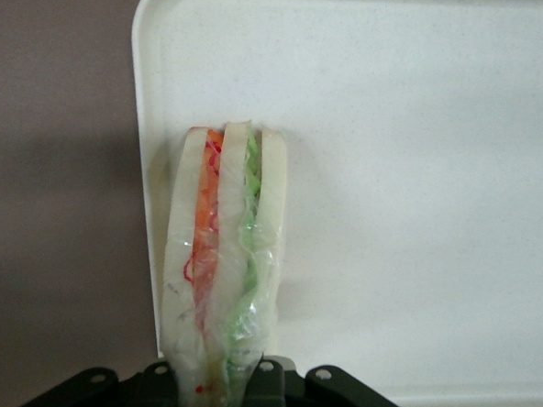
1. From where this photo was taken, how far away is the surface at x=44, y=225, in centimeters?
~20.5 cm
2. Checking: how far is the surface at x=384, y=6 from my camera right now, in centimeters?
~18.1 cm
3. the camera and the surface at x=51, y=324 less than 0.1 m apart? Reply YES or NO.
NO
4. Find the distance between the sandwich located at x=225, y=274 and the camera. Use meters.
~0.123 m
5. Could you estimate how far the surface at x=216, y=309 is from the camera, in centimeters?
~11.8 cm
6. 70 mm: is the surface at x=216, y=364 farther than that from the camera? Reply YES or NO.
YES
